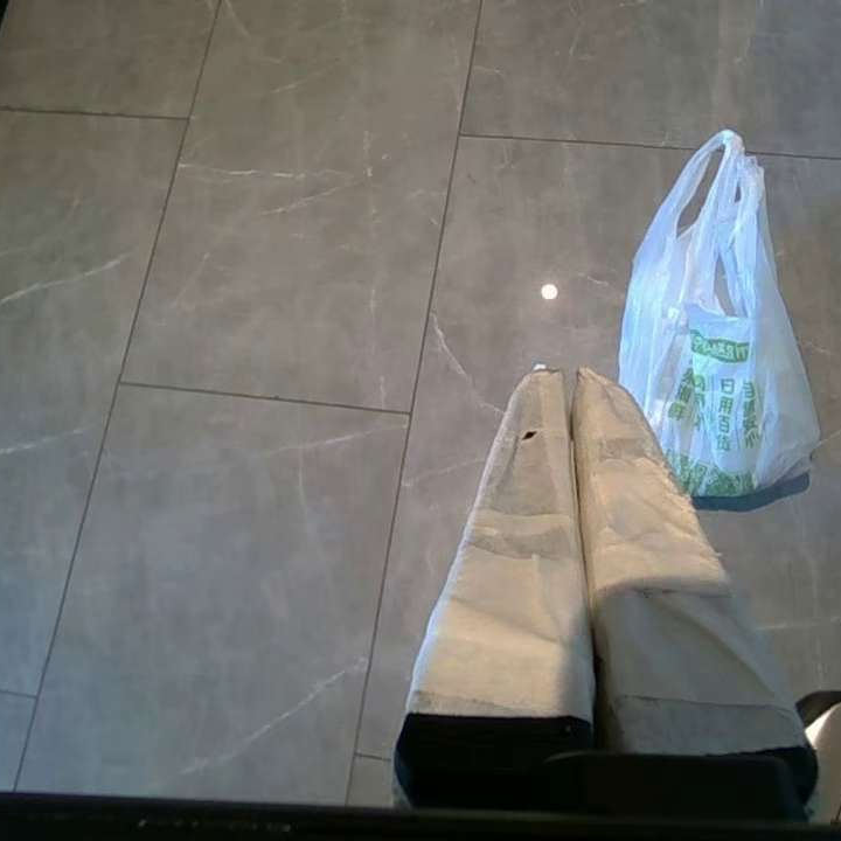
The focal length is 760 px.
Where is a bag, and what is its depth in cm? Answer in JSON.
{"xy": [709, 354], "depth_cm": 75.0}
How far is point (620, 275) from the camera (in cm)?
98.9
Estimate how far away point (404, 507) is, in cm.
93.8
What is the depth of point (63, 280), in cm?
105.6
